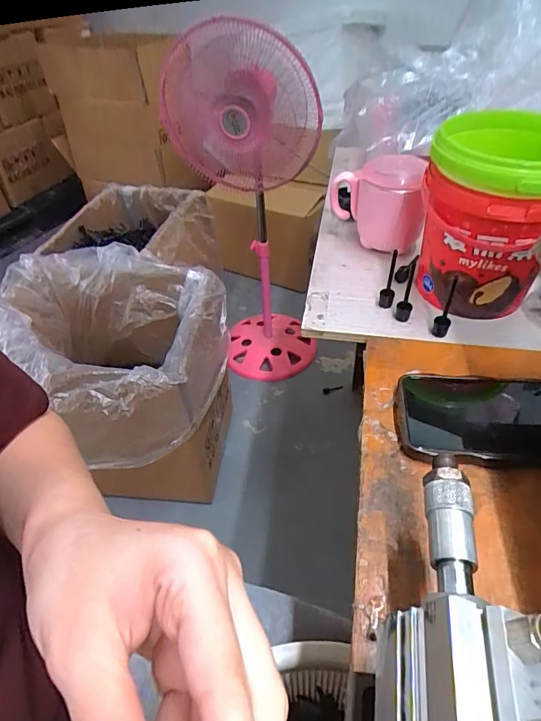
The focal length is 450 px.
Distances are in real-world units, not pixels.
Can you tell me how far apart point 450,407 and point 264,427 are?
0.784 metres

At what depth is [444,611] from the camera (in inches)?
7.01

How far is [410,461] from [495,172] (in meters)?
0.226

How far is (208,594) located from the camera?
14.2cm

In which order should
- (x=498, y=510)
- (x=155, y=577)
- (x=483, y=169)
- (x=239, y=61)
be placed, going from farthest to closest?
1. (x=239, y=61)
2. (x=483, y=169)
3. (x=498, y=510)
4. (x=155, y=577)

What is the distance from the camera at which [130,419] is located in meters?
0.748

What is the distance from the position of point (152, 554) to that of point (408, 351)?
1.045 feet

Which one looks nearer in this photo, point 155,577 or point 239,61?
point 155,577

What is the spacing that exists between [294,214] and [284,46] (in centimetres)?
68.6

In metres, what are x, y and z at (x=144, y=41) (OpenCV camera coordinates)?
(-0.402, -1.013, 1.428)

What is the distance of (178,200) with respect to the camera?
4.297ft

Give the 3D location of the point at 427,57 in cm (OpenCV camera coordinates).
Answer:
(24.9, -47.8, 71.0)

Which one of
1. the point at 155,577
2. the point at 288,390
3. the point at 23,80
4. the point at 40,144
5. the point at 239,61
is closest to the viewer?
the point at 155,577

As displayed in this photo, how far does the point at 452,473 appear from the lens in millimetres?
240

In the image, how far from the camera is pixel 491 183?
1.129 ft

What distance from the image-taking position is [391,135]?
0.513 m

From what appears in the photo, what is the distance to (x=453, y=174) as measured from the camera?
0.371 m

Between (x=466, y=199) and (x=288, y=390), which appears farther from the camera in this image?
(x=288, y=390)

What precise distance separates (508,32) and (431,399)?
0.478 meters

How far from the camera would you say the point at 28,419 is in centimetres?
30.2

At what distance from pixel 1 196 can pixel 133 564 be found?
2.364 metres

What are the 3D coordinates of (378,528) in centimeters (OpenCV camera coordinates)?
(7.1, 11.1, 29.6)

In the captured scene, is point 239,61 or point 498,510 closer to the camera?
point 498,510
